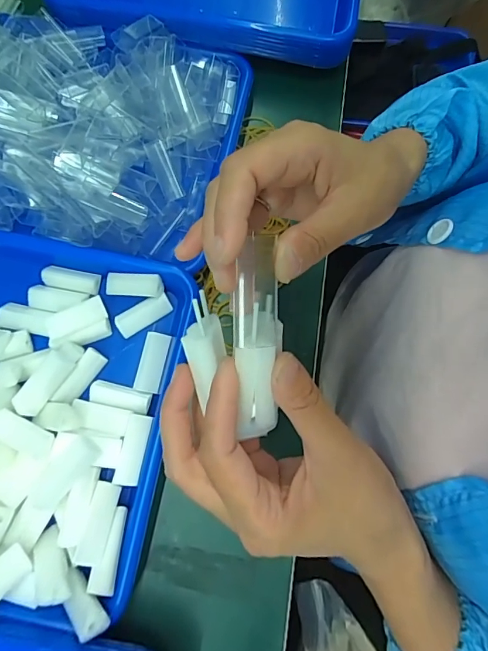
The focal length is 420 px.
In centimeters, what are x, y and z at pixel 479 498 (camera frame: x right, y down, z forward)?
(11.9, 8.0, 23.5)

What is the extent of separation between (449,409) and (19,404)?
0.953ft

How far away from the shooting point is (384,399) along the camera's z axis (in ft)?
1.01

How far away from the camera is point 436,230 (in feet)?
0.91

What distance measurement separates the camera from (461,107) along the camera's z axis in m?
0.25

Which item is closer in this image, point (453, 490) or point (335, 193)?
point (335, 193)

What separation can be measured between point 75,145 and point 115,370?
20.0cm

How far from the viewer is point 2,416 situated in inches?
12.65

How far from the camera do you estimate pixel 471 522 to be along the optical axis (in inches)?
9.31

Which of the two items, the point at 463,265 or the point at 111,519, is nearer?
the point at 463,265

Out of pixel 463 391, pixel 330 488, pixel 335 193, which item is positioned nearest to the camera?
pixel 335 193

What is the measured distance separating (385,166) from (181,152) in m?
0.21

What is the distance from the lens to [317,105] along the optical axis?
42.8 cm

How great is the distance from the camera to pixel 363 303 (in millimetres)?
386

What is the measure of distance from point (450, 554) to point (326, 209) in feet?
0.63

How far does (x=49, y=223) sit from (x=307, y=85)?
0.30 metres

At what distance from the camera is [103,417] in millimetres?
341

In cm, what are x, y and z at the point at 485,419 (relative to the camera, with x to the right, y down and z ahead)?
(12.7, 4.3, 23.3)

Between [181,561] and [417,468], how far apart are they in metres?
0.19

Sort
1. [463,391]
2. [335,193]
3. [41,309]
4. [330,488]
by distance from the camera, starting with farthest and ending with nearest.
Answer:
1. [41,309]
2. [463,391]
3. [330,488]
4. [335,193]

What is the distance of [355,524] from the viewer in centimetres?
22.5

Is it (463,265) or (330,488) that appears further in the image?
(463,265)

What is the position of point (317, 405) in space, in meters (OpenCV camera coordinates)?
(0.036, 0.033, 0.215)
